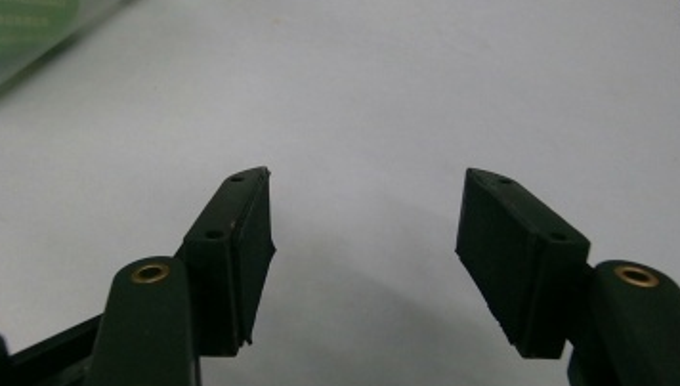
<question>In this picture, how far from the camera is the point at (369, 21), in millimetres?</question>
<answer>Around 210 millimetres</answer>
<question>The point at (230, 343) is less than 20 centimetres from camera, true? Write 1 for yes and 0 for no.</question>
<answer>1</answer>
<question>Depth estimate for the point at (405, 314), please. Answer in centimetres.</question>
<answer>Around 11.9 centimetres</answer>
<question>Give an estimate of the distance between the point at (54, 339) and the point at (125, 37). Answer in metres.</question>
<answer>Around 0.156 metres</answer>
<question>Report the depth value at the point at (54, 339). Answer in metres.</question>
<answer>Around 0.060 metres</answer>
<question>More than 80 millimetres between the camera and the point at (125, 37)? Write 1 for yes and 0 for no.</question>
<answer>1</answer>
